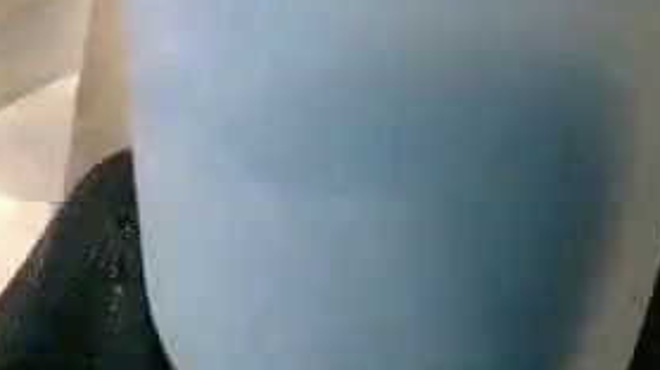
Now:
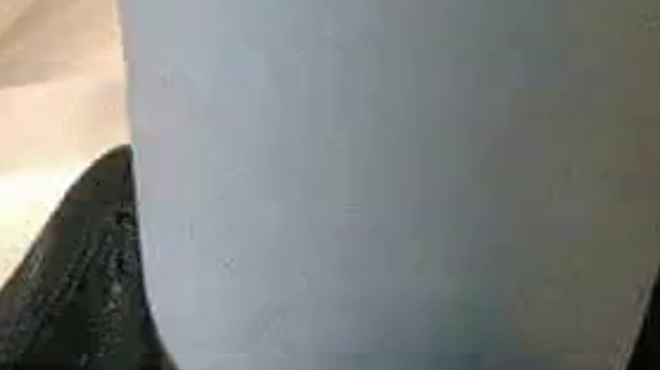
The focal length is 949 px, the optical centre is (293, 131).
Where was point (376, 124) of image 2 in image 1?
out of view
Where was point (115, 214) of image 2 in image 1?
on the gripper
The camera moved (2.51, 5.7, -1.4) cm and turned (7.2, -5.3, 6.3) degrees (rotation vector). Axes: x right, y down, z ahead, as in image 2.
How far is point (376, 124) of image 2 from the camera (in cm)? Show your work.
In image 1: out of view, so can't triangulate
Estimated depth ~ 5.3 cm
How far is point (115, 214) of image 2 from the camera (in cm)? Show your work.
In image 1: it moves with the camera, so can't triangulate
Estimated depth ~ 8.0 cm
